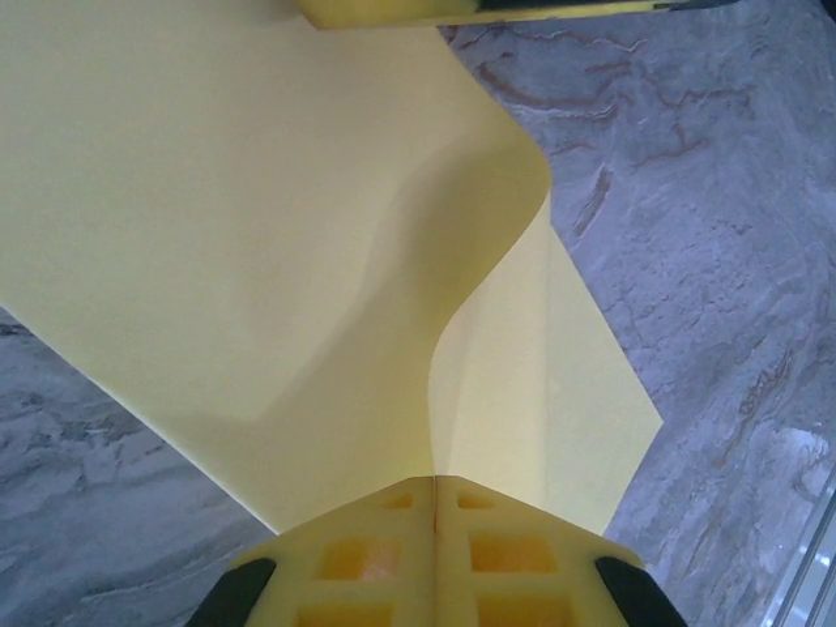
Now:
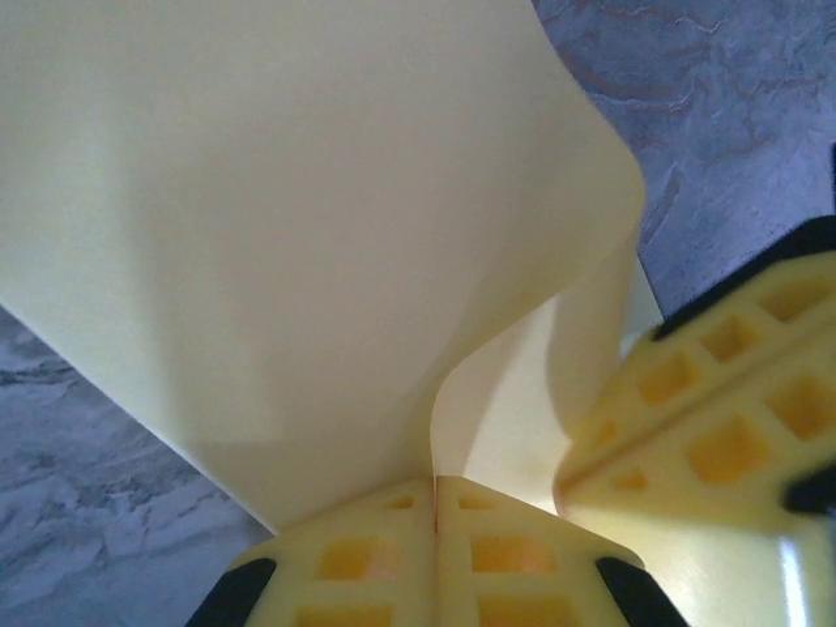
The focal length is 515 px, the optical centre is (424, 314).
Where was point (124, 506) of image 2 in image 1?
[100, 441]
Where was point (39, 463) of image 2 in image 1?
[30, 400]
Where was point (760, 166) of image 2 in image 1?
[694, 167]
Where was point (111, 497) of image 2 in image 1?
[89, 432]
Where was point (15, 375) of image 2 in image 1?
[11, 328]
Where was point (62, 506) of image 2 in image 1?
[48, 437]
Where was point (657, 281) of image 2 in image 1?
[593, 269]
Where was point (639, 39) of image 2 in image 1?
[557, 58]
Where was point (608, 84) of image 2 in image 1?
[528, 96]
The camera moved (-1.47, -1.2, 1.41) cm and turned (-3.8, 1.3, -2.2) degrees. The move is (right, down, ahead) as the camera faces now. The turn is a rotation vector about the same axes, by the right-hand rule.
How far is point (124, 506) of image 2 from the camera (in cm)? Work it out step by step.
Match in image 1: (100, 441)
Lens distortion: small
With the camera's turn undone = (100, 441) rotated by (3.8, -1.3, 2.2) degrees = (84, 394)
Parallax in y = 394 - 506 = -112 px
Pixels from centre = 394 - 314 = 80 px
Depth = (focal length * move down - pixels from centre * move ahead) / parallax = (515 * (-1.2) - 80 * 1.41) / (-112) = (-618 - 112.8) / (-112) = -730.8 / (-112) = 6.5 cm
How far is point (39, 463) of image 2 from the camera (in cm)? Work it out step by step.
Match in image 1: (30, 400)
Lens distortion: small
With the camera's turn undone = (30, 400) rotated by (3.8, -1.3, 2.2) degrees = (12, 351)
Parallax in y = 351 - 463 = -112 px
Pixels from centre = 351 - 314 = 37 px
Depth = (focal length * move down - pixels from centre * move ahead) / parallax = (515 * (-1.2) - 37 * 1.41) / (-112) = (-618 - 52.17) / (-112) = -670.17 / (-112) = 6.0 cm
